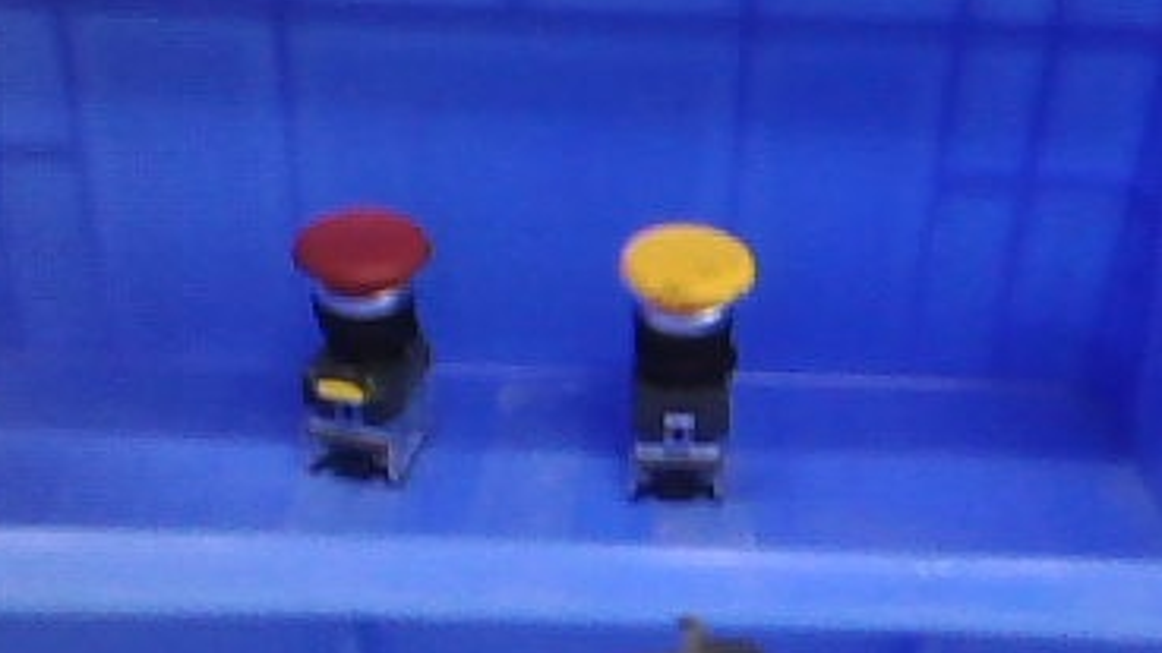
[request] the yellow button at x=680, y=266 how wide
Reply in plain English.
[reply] Probably around 1.4 inches.
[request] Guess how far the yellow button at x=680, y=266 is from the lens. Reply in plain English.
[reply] Maybe 16.7 inches.
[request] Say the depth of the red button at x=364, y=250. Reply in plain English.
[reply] The camera is 16.7 inches from the red button at x=364, y=250.
